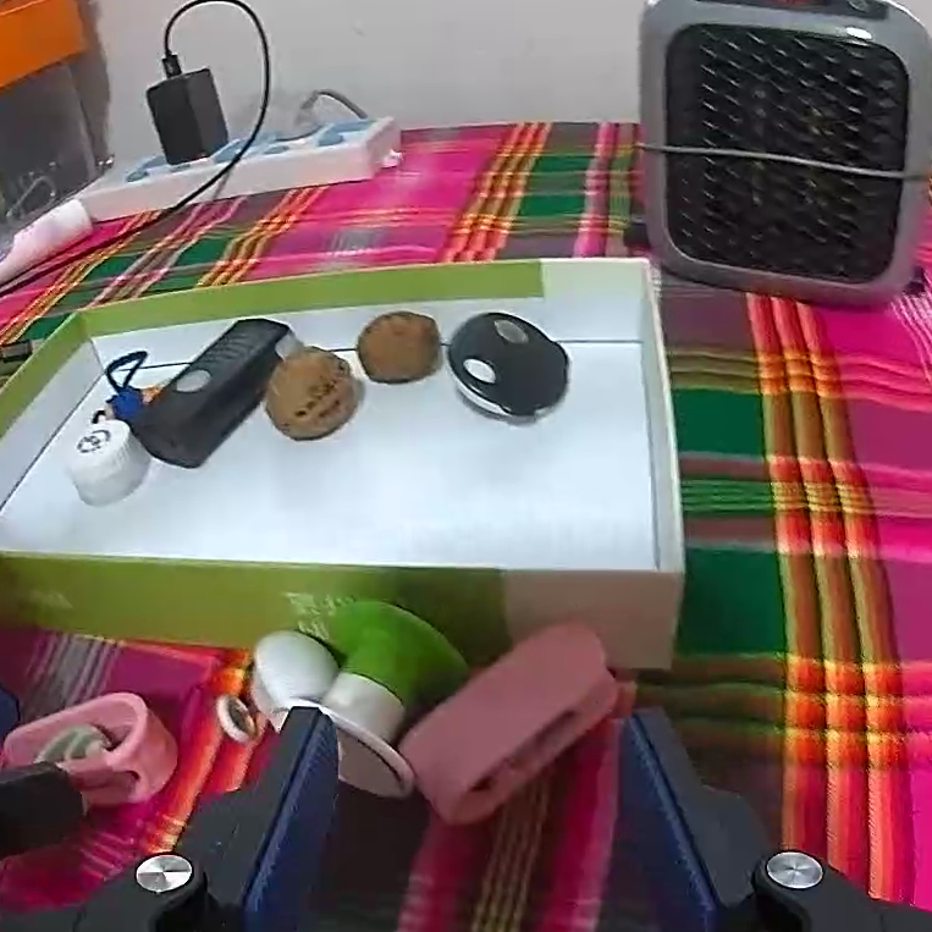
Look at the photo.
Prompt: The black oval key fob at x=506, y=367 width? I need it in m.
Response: 0.040 m

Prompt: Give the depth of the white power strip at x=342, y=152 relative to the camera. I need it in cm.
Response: 43.7 cm

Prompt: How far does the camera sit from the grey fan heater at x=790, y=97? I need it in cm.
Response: 22.0 cm

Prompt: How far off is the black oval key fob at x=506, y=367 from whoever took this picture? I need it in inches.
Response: 9.4 in

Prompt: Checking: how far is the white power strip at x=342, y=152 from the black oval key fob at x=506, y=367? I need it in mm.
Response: 294 mm

